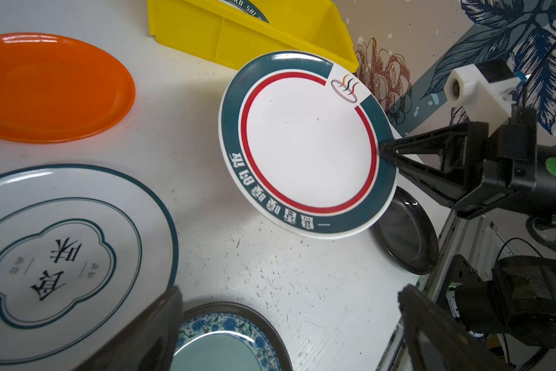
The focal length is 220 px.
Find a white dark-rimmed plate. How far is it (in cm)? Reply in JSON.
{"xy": [303, 124], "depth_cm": 22.5}
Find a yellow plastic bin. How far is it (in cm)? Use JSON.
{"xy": [279, 16], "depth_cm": 53.9}
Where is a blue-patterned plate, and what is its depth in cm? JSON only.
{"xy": [227, 336], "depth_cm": 21.2}
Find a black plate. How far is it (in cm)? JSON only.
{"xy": [404, 228], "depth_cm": 40.0}
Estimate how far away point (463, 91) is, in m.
0.226
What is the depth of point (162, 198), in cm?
24.9
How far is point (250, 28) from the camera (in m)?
0.340
